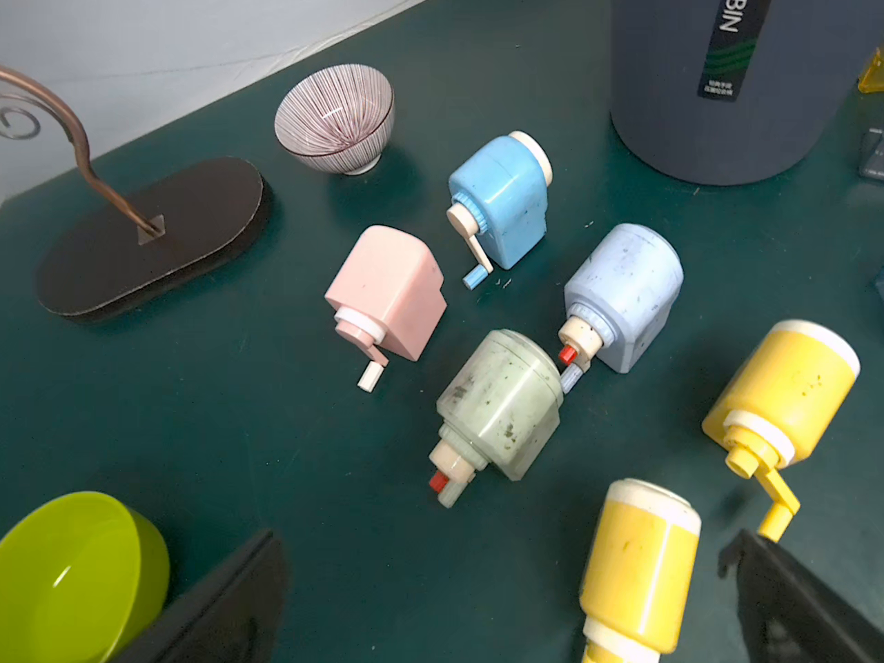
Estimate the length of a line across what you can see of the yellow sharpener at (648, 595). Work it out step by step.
True span ≈ 4.6 cm
Edges: (584, 581), (685, 603)
Span in pixels = √((685 − 584)² + (603 − 581)²) = 103 px
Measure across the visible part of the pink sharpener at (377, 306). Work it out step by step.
True span ≈ 8.0 cm
Edges: (333, 280), (429, 337)
Span in pixels = √((429 − 333)² + (337 − 280)²) = 112 px
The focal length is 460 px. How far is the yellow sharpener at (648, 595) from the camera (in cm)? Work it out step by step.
Depth = focal length × true span / span in pixels = 460 × 4.6 / 103 = 20.5 cm
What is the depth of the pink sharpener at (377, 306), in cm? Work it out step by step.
Depth = focal length × true span / span in pixels = 460 × 8.0 / 112 = 32.9 cm
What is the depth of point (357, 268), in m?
0.312
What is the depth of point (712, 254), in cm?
37.2
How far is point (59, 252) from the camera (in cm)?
43.8
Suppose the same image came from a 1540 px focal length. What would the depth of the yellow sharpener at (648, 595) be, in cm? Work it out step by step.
Depth = focal length × true span / span in pixels = 1540 × 4.6 / 103 = 68.8 cm
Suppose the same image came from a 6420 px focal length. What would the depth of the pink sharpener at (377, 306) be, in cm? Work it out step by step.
Depth = focal length × true span / span in pixels = 6420 × 8.0 / 112 = 458.6 cm
